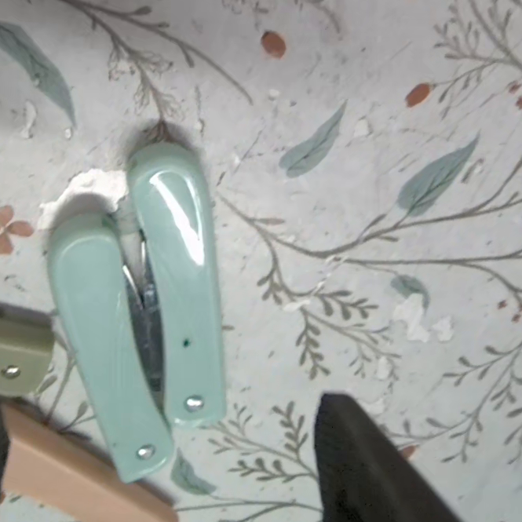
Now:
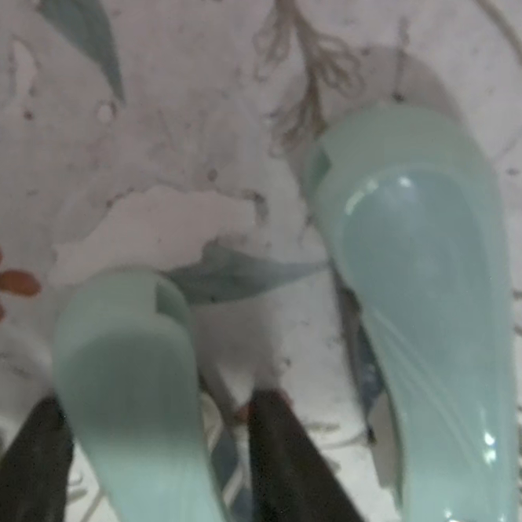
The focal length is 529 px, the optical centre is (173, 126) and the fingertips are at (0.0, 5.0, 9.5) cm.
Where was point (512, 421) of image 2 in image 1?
[289, 307]
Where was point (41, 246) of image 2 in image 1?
[35, 205]
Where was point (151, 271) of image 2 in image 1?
[91, 217]
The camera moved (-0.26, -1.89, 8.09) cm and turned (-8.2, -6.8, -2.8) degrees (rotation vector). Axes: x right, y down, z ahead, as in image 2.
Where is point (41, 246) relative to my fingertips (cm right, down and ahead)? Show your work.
In image 1: (35, 205)
Lens distortion: small
Without the rotation = (35, 205) rotated by (8.2, 6.8, 2.8) degrees = (100, 123)
Shift in y = 123 − 246 = -123 px
Pixels from centre = 123 − 126 = -3 px
Depth = (focal length × move down − pixels from centre × move ahead) / shift = (529 × (-1.89) − (-3) × 8.09) / (-123) = (-999.81 − (-24.27)) / (-123) = -975.54 / (-123) = 7.9 cm
Right of the camera = (x − centre x) × depth / focal length = (41 − 173) × 7.9 / 529 = -2.0 cm
Down from the camera = (y − centre y) × depth / focal length = (246 − 126) × 7.9 / 529 = 1.8 cm
From the fingertips = (right, down, depth) − fingertips = (-2.0, 1.8, 7.9) − (0.0, 5.0, 9.5) = (-2.0, -3.2, -1.6) cm
Would closing now pinch that exact spot? no
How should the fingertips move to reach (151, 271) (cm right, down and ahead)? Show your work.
In image 1: (91, 217)
Lens distortion: small
Without the rotation = (91, 217) rotated by (8.2, 6.8, 2.8) degrees = (153, 137)
Shift in y = 137 − 271 = -134 px
Pixels from centre = 137 − 126 = 11 px
Depth = (focal length × move down − pixels from centre × move ahead) / shift = (529 × (-1.89) − 11 × 8.09) / (-134) = (-999.81 − 88.99) / (-134) = -1088.8 / (-134) = 8.1 cm
Right of the camera = (x − centre x) × depth / focal length = (151 − 173) × 8.1 / 529 = -0.3 cm
Down from the camera = (y − centre y) × depth / focal length = (271 − 126) × 8.1 / 529 = 2.2 cm
From the fingertips = (right, down, depth) − fingertips = (-0.3, 2.2, 8.1) − (0.0, 5.0, 9.5) = (-0.3, -2.8, -1.4) cm
Would closing now pinch that exact spot? no
